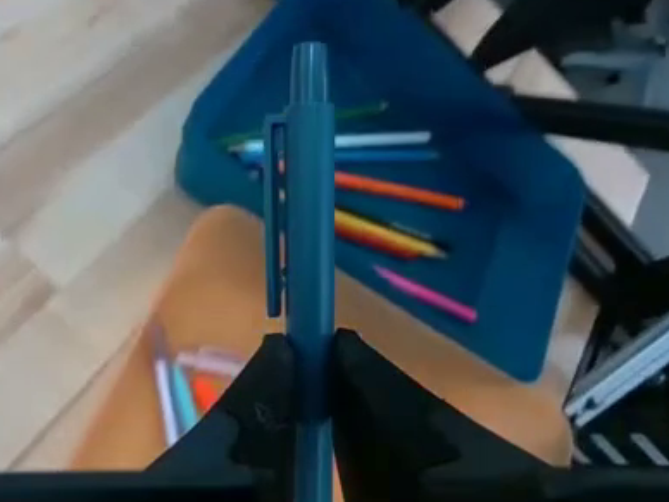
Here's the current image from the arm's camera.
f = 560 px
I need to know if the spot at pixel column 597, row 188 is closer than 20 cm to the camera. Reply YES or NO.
NO

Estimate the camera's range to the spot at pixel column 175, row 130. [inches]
~13.6 in

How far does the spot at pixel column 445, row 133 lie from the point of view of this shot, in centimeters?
~44.8 cm

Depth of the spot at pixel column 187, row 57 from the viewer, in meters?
~0.369 m

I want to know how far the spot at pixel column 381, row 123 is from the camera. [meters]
~0.439 m

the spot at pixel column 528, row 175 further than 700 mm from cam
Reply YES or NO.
NO

